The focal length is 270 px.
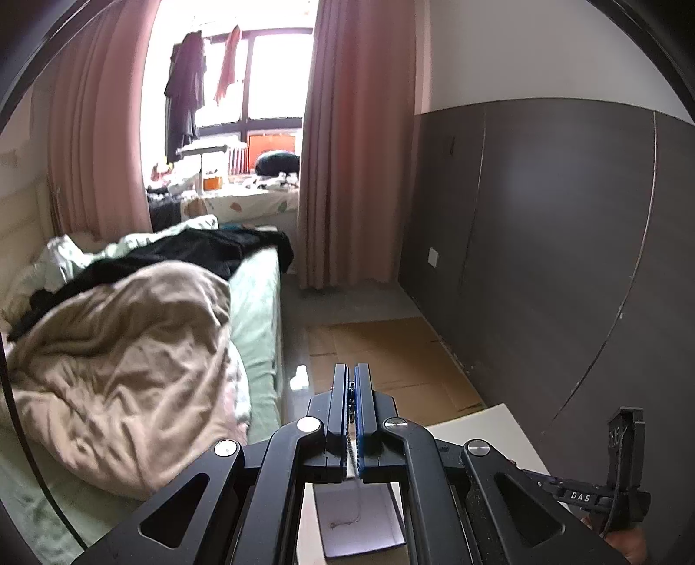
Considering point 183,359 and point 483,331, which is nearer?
point 183,359

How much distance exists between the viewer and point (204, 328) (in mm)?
527

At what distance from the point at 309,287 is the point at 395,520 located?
1489mm

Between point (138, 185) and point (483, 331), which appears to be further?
point (138, 185)

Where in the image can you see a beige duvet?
(121,360)

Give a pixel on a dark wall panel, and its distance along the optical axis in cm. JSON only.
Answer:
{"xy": [564, 261], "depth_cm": 59.3}

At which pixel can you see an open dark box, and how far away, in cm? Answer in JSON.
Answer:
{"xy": [360, 521], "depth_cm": 28.1}

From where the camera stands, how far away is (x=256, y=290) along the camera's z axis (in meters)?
0.837

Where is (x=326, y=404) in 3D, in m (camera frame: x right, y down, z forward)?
(-0.009, 0.038, 0.094)

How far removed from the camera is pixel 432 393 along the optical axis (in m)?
1.041

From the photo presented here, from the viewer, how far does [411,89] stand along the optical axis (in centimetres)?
117.8

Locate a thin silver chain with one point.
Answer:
(352, 413)

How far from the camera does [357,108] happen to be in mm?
1184

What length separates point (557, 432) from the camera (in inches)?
22.81

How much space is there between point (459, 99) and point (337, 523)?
1535mm

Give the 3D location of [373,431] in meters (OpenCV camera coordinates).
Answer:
(0.007, 0.040, 0.076)

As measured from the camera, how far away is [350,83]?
1.112 m

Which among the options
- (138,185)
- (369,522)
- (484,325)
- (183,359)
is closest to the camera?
(369,522)

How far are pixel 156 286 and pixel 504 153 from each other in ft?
3.816

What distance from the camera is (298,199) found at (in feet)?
4.910

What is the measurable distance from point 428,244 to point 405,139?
63.6 centimetres
